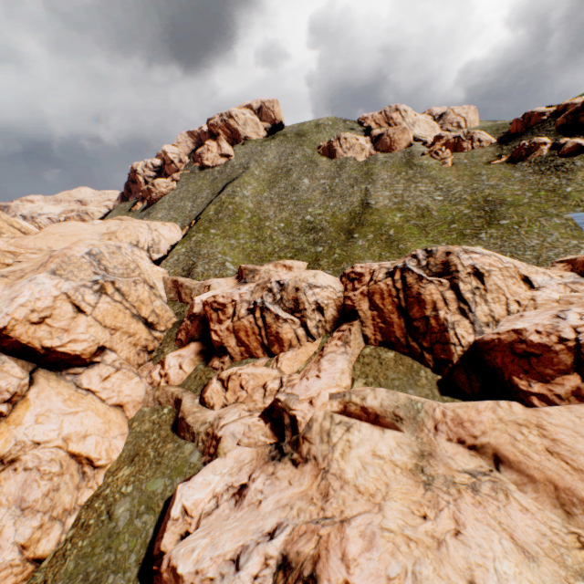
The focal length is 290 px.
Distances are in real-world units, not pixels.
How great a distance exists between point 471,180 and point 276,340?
5027 centimetres

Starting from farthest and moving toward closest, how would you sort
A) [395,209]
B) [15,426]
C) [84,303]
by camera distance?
[395,209]
[84,303]
[15,426]

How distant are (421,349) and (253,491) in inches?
703

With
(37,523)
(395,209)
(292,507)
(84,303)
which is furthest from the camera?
(395,209)

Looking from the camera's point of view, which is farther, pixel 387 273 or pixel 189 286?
pixel 189 286

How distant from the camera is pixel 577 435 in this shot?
53.8ft

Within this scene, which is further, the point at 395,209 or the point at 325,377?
the point at 395,209

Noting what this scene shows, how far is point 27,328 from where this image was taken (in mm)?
28281

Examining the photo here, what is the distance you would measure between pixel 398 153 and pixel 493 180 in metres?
26.2

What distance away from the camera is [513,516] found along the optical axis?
46.8 feet

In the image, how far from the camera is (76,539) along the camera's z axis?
22.0 m

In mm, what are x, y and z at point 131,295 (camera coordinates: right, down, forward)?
(-20806, 415, 37938)

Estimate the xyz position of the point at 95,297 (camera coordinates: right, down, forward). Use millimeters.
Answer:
(-22707, 580, 33719)

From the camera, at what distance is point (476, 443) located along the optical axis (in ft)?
60.6

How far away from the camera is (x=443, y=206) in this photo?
50719 millimetres

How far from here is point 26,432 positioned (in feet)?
82.6

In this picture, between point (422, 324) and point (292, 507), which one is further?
point (422, 324)

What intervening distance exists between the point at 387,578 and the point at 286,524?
5.84 m

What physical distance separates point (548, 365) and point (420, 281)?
1163cm

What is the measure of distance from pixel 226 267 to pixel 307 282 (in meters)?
22.1

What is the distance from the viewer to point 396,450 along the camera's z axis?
19.3m

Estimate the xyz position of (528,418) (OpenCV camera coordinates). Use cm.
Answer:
(1484, 792, 1830)

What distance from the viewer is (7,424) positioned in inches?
1024
